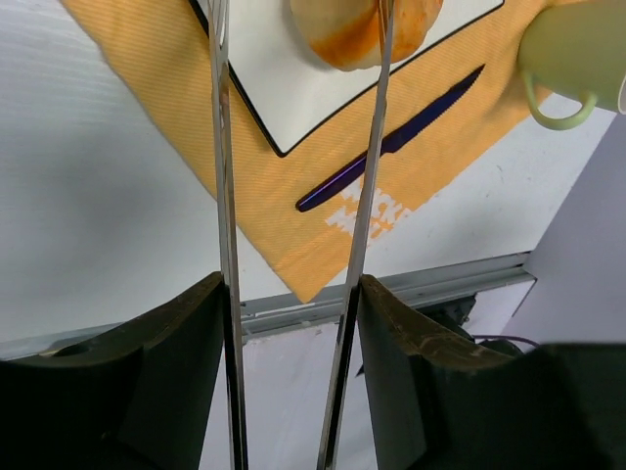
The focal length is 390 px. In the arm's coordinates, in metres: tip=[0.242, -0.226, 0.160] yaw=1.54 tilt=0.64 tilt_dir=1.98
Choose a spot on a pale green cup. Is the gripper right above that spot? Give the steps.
Pale green cup: pixel (572, 48)
Going straight down, the gripper lands at: (174, 155)
Error right in the image ≈ 0.325 m
Error up in the image ≈ 0.042 m
Image right, in the arm's axes = (cos(yaw), sin(yaw)) = (cos(1.54), sin(1.54)) = (0.031, 1.000)
Image up, in the arm's axes = (-sin(yaw), cos(yaw)) = (-1.000, 0.031)
Move = error right × image right + error up × image up = 0.325 × (0.031, 1.000) + 0.042 × (-1.000, 0.031) = (-0.032, 0.326) m
New position = tip + move = (0.242, -0.226) + (-0.032, 0.326) = (0.210, 0.100) m
Distance to move = √((-0.032)² + 0.326²) = 0.328 m
Lined up (within 0.02 m)? 0.328 ≥ 0.02, so no
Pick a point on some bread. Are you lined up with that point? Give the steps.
Bread: pixel (337, 28)
Going straight down, the gripper lands at: (174, 155)
Error right in the image ≈ 0.088 m
Error up in the image ≈ 0.072 m
Image right, in the arm's axes = (cos(yaw), sin(yaw)) = (cos(1.54), sin(1.54)) = (0.031, 1.000)
Image up, in the arm's axes = (-sin(yaw), cos(yaw)) = (-1.000, 0.031)
Move = error right × image right + error up × image up = 0.088 × (0.031, 1.000) + 0.072 × (-1.000, 0.031) = (-0.069, 0.090) m
New position = tip + move = (0.242, -0.226) + (-0.069, 0.090) = (0.173, -0.136) m
Distance to move = √((-0.069)² + 0.090²) = 0.113 m
Lined up (within 0.02 m)? 0.113 ≥ 0.02, so no
